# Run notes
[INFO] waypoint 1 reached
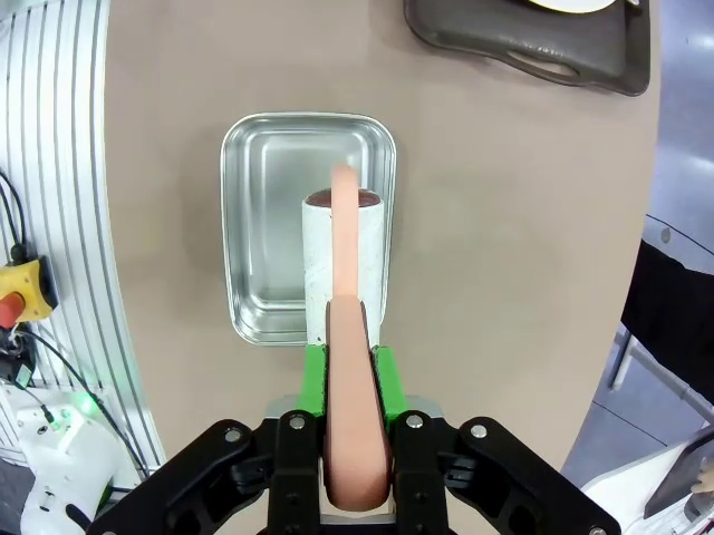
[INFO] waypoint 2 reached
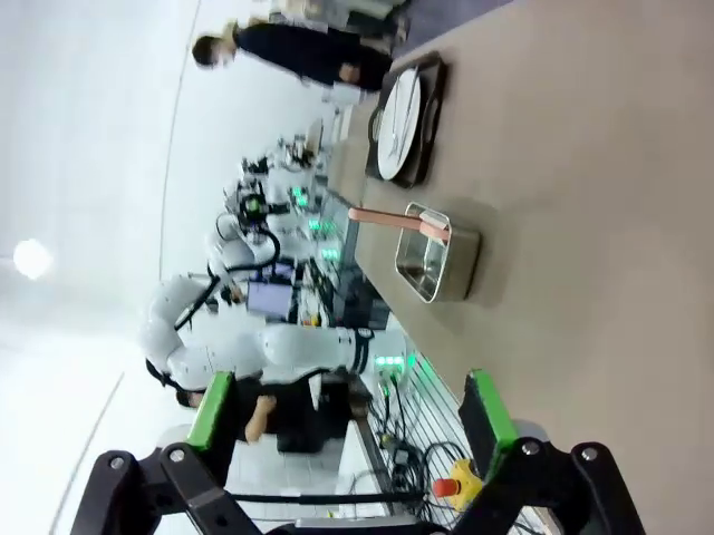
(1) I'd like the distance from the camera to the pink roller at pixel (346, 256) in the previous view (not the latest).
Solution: Approximately 17.4cm.
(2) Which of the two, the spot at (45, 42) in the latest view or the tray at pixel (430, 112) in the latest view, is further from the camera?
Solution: The spot at (45, 42) in the latest view.
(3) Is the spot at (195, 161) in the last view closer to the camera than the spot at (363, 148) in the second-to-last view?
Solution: No.
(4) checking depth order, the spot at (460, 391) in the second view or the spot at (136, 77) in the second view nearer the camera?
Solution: The spot at (460, 391) in the second view.
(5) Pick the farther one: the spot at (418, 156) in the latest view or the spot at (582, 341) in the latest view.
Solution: The spot at (418, 156) in the latest view.
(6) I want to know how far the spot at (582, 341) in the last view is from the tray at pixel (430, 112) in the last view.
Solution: Approximately 54.9cm.
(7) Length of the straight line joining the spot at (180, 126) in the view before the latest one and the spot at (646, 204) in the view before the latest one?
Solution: Approximately 52.1cm.
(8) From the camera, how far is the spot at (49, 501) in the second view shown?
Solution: Approximately 200.4cm.
